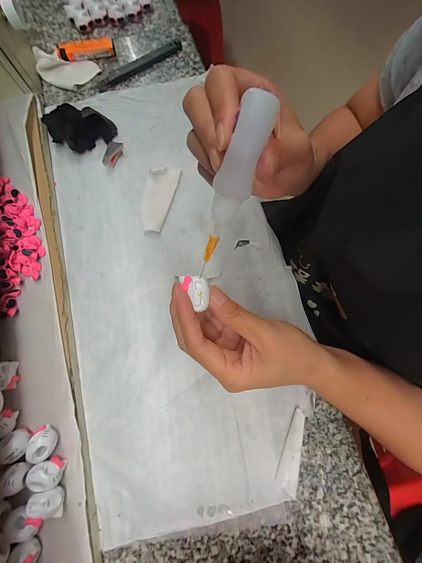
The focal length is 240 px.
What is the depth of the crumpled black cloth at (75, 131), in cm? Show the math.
Opposite edges: (43, 115), (108, 145)
Real size ≈ 9.0 cm
Apparent size = √((108 - 43)² + (145 - 115)²) = 72 px
Distance = focal length · real size / apparent size = 240 · 9.0 / 72 = 30.0 cm
